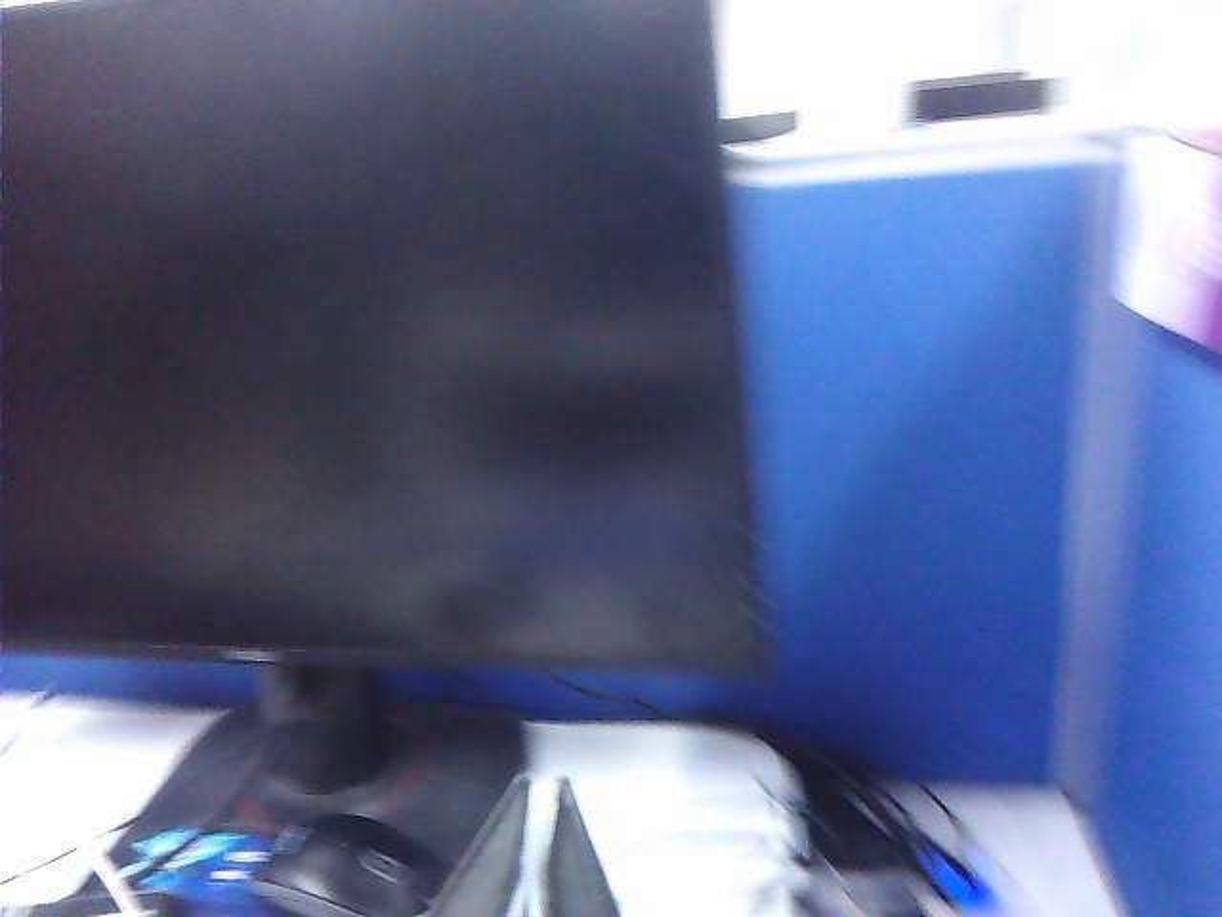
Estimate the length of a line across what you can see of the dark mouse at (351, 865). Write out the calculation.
Real size ≈ 9.8 cm
Endpoints: (268, 865), (438, 865)
Size in the image = 438 − 268 = 170 px
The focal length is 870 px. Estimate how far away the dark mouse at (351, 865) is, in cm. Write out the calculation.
Depth = focal length × real size ÷ size in the image = 870 × 9.8 ÷ 170 = 50.2 cm
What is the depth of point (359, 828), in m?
0.522
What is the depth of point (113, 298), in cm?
45.2
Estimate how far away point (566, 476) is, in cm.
44.3
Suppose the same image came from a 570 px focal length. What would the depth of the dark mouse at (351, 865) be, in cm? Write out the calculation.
Depth = focal length × real size ÷ size in the image = 570 × 9.8 ÷ 170 = 32.9 cm
